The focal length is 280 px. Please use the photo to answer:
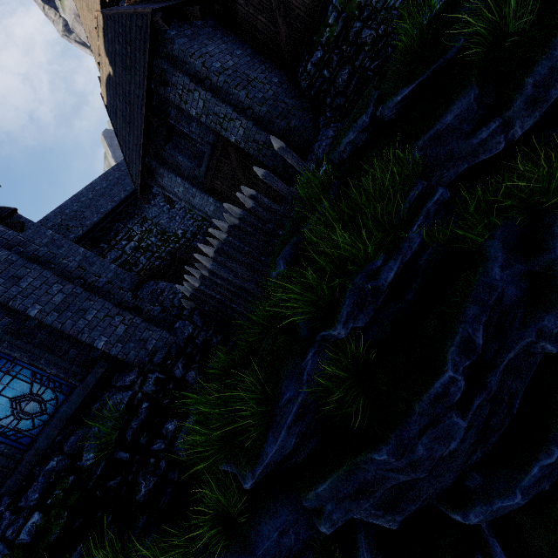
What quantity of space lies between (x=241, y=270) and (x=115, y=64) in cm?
933

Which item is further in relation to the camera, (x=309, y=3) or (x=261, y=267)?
(x=309, y=3)

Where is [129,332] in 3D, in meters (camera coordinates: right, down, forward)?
(-3.54, 1.27, 6.60)

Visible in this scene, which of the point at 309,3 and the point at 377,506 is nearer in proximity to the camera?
the point at 377,506

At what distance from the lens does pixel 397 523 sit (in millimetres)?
3990

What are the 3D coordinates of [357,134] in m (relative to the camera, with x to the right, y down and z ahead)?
(1.68, -3.11, 6.00)

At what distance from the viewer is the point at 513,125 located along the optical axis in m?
3.92

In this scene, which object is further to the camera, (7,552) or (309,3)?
(309,3)

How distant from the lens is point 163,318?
728 cm

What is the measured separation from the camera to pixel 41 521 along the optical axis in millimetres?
4406

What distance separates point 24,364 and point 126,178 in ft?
68.7

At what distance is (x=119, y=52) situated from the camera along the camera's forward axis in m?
9.32

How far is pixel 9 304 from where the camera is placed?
19.3 feet

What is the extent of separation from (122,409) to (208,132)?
8.90m

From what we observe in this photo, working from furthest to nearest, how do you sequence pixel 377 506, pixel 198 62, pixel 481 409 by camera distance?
pixel 198 62, pixel 377 506, pixel 481 409

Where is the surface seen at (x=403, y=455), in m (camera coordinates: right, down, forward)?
(1.37, 1.94, 3.07)

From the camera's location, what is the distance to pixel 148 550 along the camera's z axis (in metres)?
4.36

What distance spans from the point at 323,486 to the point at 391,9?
11.2m

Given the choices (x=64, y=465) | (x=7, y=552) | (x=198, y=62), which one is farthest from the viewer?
(x=198, y=62)

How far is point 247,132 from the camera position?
30.2 ft

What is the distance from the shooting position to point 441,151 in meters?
4.43

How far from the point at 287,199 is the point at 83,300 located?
735cm

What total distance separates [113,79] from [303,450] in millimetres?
13476
